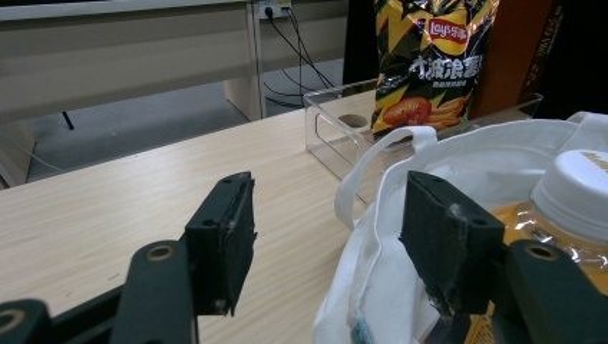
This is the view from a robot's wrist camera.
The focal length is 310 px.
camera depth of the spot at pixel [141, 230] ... 12.1 inches
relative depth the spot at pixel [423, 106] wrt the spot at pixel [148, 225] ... 2.6 inches
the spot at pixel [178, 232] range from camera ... 11.9 inches
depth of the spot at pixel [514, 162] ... 10.2 inches
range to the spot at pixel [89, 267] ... 10.6 inches
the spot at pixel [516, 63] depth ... 13.5 inches
